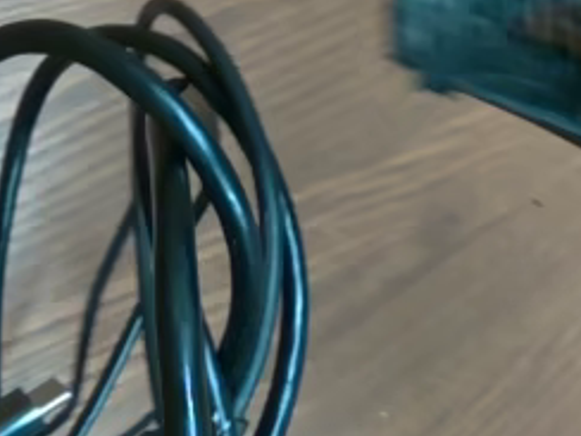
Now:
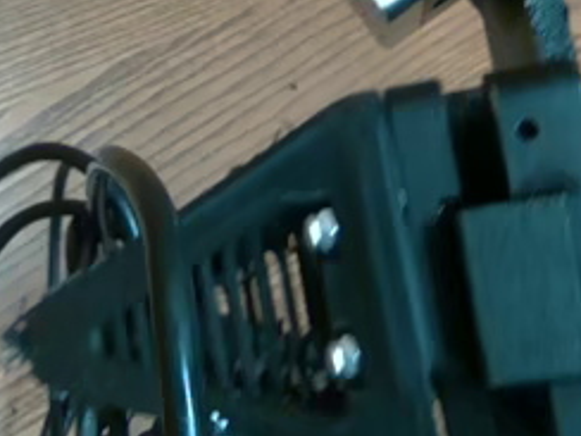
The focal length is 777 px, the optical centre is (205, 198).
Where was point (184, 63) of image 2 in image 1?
[285, 18]
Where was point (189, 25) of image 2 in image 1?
out of view
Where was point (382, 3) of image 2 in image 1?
moved
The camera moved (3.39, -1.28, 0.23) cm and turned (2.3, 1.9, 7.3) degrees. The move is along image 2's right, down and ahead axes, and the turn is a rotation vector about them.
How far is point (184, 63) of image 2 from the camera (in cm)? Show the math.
In image 1: (285, 18)
Lens distortion: small
Without the rotation = (285, 18) rotated by (-2.3, -1.9, -7.3) degrees = (237, 44)
Parallax in x = 237 - 184 = 53 px
Pixels from centre = 237 - 205 = 32 px
Depth = (focal length × move right - pixels from centre × move ahead) / parallax = (777 × 3.39 - 32 × 0.23) / 53 = (2634.03 - 7.36) / 53 = 2626.67 / 53 = 49.6 cm
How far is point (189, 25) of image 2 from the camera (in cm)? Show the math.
In image 1: out of view, so can't triangulate
Estimated depth ≈ 49.9 cm
